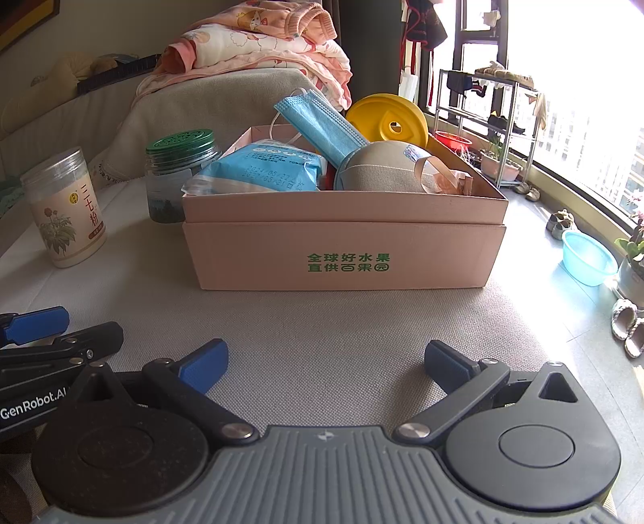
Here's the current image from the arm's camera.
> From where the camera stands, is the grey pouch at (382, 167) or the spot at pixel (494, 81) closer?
the grey pouch at (382, 167)
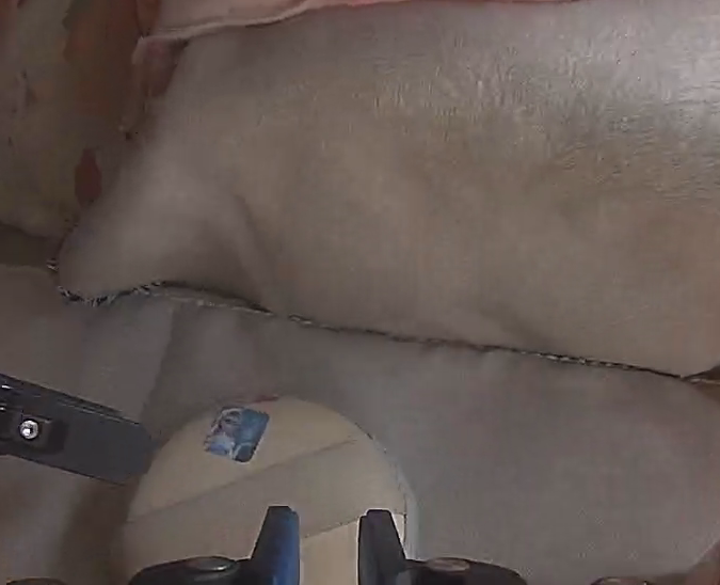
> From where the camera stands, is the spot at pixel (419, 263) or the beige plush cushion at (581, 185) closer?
the beige plush cushion at (581, 185)
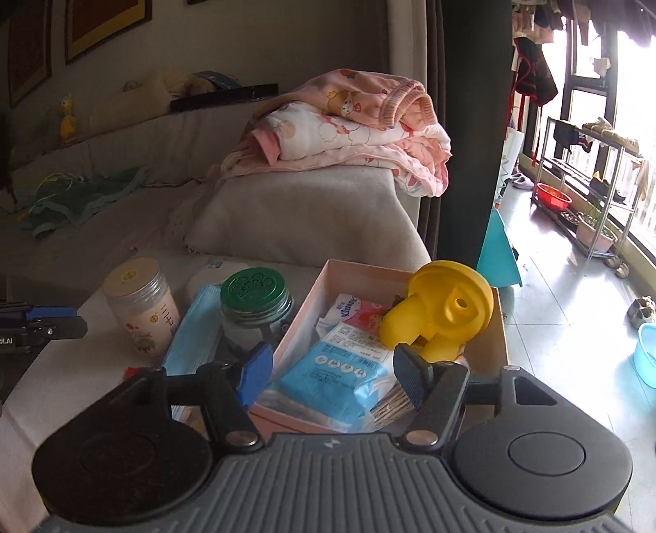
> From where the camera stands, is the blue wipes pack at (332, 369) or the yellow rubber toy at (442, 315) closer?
the blue wipes pack
